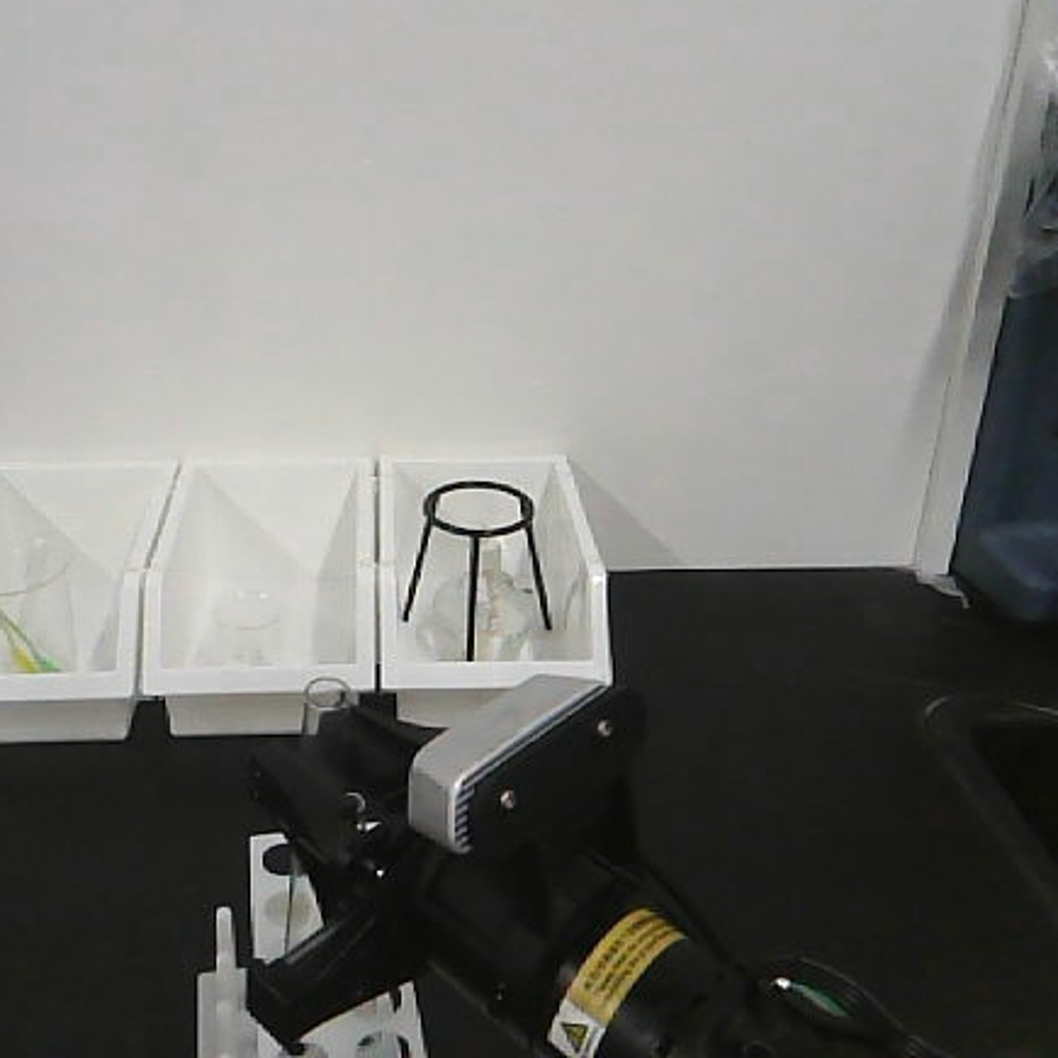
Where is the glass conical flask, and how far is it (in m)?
(504, 623), 0.905 m
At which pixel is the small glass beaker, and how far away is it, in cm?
(249, 621), 94.5 cm
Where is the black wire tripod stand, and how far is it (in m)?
(524, 524), 0.988 m
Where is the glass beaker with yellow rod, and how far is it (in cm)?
(27, 584), 98.9 cm
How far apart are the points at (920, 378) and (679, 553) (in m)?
0.241
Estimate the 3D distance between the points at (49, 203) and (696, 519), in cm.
57.6
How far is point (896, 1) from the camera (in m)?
0.855
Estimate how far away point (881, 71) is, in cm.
87.6
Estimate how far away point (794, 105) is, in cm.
88.3
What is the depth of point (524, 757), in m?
0.337
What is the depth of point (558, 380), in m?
0.958
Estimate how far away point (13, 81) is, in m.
0.855
